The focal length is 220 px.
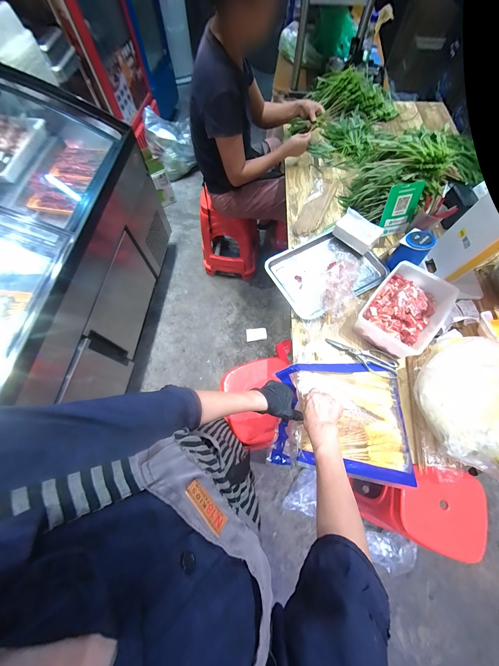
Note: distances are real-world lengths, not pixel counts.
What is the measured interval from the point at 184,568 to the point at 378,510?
91.4 centimetres

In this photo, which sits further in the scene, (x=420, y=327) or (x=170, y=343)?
(x=170, y=343)

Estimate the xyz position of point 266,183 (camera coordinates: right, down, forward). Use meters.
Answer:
(0.071, -0.635, 0.945)

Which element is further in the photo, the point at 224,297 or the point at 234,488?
the point at 224,297

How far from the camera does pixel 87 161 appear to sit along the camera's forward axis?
3.357 ft

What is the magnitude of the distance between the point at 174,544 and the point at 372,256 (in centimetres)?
82.3

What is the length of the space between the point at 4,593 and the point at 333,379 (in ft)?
1.854

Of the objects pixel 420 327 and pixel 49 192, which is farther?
pixel 49 192

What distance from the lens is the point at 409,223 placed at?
722 millimetres

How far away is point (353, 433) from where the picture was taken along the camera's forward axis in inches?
20.46

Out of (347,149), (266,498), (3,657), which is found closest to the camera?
(3,657)

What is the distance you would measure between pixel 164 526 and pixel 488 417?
21.85 inches

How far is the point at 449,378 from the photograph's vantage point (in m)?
0.454

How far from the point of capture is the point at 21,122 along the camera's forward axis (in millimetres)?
981

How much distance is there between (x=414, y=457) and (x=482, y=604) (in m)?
0.986

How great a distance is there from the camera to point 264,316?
1424mm

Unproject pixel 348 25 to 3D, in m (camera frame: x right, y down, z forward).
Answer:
(0.452, -1.395, 1.006)

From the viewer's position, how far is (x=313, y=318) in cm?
65.5

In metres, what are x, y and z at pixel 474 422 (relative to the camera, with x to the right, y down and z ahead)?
(0.425, 0.170, 0.419)

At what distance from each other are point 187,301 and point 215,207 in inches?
24.48

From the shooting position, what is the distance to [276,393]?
50.3 centimetres

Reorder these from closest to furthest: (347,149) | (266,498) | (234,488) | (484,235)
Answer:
(234,488) → (484,235) → (347,149) → (266,498)

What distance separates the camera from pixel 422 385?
1.597 ft
